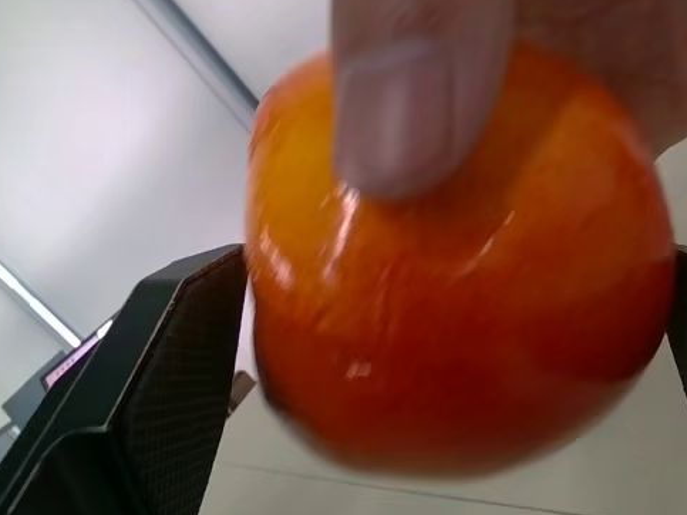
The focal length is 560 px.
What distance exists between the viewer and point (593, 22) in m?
0.096

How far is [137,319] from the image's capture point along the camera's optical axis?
7.0 centimetres

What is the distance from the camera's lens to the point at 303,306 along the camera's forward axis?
0.074 m

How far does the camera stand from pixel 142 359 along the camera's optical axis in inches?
2.56

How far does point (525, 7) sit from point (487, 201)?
0.050 meters

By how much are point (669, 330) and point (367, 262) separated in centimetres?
5.5

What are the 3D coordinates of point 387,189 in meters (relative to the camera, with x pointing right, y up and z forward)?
(0.005, 0.008, 0.065)

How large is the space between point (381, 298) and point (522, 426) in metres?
0.026

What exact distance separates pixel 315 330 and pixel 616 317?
0.040m

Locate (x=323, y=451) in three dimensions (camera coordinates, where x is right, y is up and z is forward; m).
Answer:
(-0.003, -0.028, 0.083)

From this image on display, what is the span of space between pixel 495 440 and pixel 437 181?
0.036 m

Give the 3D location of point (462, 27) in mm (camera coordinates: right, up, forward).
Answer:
(14, 27, 64)

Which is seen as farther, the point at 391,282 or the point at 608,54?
the point at 608,54

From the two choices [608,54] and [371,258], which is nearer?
[371,258]

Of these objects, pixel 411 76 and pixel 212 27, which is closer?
pixel 411 76

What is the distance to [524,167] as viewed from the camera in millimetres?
70

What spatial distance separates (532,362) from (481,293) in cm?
1.2

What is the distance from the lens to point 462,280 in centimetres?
6.9

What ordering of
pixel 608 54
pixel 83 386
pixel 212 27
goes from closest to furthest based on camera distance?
pixel 83 386, pixel 608 54, pixel 212 27

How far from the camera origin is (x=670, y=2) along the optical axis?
92 millimetres

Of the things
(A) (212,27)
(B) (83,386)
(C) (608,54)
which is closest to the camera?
(B) (83,386)

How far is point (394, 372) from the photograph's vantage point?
7.0 cm

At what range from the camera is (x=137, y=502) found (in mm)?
64
